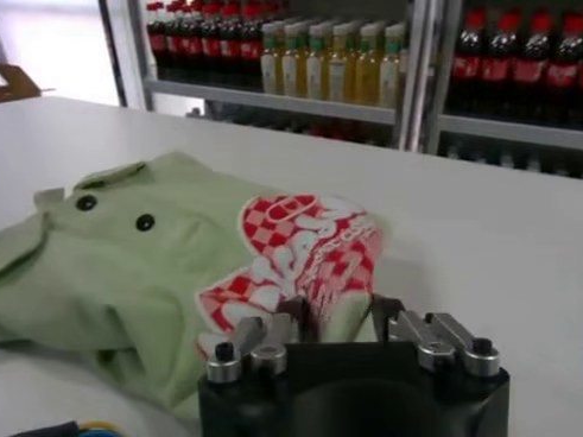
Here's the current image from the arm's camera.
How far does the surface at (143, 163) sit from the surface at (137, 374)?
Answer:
Approximately 0.171 metres.
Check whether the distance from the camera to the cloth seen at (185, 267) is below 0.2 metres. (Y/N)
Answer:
N.
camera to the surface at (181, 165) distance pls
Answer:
Approximately 0.332 metres.
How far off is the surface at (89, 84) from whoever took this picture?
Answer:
Approximately 2.460 metres.
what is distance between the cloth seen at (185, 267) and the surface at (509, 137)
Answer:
Approximately 0.913 metres.
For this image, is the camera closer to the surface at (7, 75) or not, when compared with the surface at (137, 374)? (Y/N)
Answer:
N.
